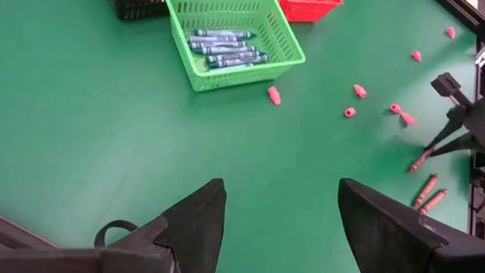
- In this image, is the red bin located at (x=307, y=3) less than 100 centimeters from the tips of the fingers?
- Yes
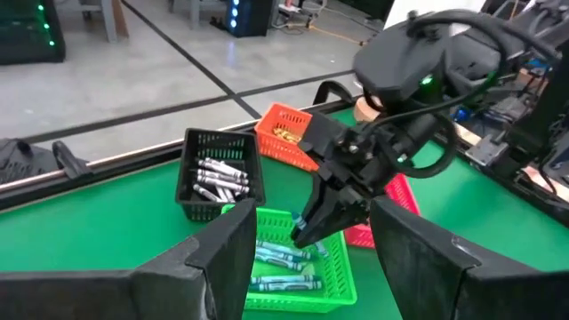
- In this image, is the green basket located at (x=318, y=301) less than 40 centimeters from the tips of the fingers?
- Yes
